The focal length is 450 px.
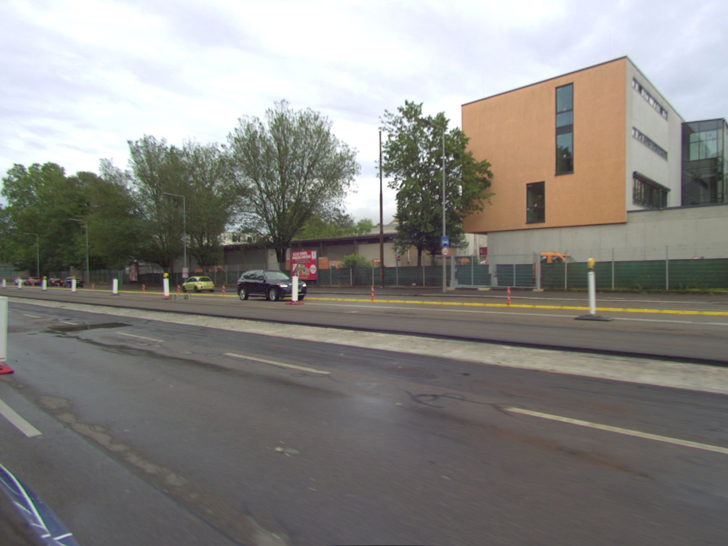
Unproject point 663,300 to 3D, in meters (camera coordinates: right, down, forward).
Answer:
(13.81, 1.26, 20.28)

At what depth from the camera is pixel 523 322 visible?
11.6m

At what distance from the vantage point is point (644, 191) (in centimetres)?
3100

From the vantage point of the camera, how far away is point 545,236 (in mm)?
31487

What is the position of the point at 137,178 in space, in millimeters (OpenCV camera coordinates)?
(-30599, -12407, 63013)

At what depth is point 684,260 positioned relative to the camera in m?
25.5

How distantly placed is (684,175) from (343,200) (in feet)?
104

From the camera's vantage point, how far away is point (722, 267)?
2016cm

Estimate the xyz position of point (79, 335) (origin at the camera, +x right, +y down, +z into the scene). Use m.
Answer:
(-8.18, 1.76, 13.52)

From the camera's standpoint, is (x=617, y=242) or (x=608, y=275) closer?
(x=608, y=275)

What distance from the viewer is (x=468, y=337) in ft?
31.7

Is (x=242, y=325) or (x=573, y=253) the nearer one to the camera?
(x=242, y=325)

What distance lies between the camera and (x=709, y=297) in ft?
65.7

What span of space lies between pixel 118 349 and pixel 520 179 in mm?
29164

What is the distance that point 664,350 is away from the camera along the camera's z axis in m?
7.33

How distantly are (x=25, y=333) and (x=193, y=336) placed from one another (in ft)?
20.5

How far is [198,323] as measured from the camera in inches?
632

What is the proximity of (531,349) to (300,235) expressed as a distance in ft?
123

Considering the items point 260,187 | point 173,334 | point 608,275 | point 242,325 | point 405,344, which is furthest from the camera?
point 260,187

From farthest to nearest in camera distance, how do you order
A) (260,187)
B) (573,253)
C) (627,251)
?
(260,187), (573,253), (627,251)

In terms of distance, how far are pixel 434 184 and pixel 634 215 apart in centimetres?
1258

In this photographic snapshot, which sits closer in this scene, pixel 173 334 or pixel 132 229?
pixel 173 334

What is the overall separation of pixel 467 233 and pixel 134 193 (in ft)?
166
